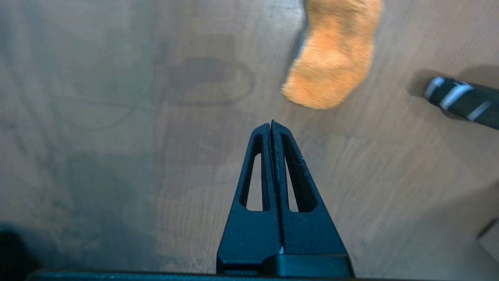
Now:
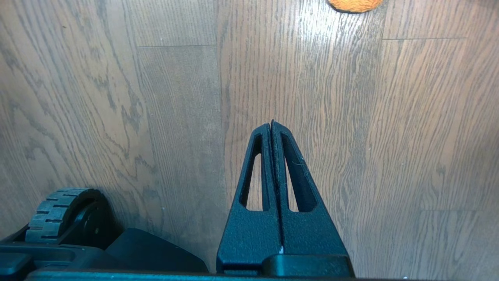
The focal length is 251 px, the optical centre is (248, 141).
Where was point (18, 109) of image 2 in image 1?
out of view
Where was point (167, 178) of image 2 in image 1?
[91, 223]
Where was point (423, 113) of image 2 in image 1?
[356, 199]
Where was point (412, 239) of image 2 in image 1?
out of view
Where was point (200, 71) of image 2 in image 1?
[133, 132]
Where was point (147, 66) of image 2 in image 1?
[70, 117]
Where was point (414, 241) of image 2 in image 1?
out of view
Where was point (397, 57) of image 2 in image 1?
[341, 151]
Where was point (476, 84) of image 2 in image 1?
[406, 183]
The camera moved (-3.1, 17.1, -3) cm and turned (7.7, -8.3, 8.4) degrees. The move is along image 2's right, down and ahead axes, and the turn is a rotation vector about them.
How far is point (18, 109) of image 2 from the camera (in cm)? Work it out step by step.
Same point in image 1: out of view, so can't triangulate
Depth ≈ 44.5 cm
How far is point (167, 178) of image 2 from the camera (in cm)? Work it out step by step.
Same point in image 1: (91, 223)
Lens distortion: small
Corrected for the turn = (91, 223) rotated by (-7.7, 8.3, -8.4) degrees = (146, 274)
Parallax in y = 274 - 178 = 96 px
Pixels from centre = 274 - 141 = 133 px
Depth = (focal length × move down - pixels from centre × move ahead) / parallax = (251 × 17.1 - 133 × (-3)) / 96 = (4292.1 - (-399)) / 96 = 4691.1 / 96 = 48.9 cm
